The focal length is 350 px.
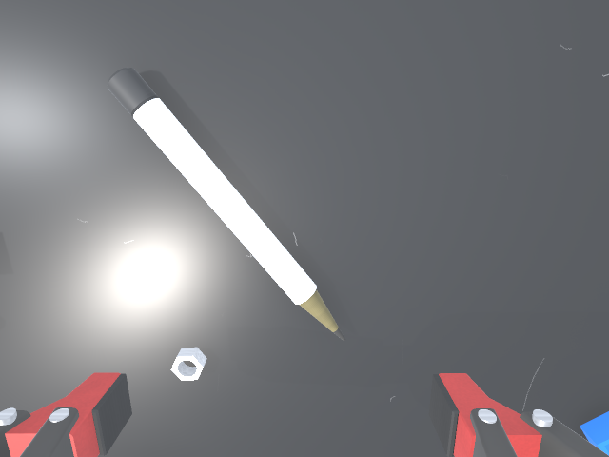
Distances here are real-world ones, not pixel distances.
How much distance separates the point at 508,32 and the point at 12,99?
18.7 cm

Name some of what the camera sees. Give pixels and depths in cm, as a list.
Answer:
- nut [186,369]: 16.1 cm
- marker [218,191]: 13.0 cm

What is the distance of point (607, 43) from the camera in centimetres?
12.7

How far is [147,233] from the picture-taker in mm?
146

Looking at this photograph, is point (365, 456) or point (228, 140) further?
point (365, 456)

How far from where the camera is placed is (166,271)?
0.496 feet

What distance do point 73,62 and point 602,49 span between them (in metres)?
0.196

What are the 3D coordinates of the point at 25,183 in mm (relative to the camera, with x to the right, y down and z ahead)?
(-114, -18, 141)

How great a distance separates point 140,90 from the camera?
12.1 centimetres

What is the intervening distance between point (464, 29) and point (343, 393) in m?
0.164

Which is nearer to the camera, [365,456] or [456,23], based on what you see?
[456,23]

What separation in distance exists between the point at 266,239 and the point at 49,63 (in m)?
0.104

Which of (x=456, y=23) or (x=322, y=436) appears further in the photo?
(x=322, y=436)

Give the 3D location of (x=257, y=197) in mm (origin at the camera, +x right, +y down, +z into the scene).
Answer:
(-19, -13, 142)

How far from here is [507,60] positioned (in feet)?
0.422

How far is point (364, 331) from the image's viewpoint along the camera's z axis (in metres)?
0.160

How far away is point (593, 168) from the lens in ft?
0.458

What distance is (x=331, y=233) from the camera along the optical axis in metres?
0.147
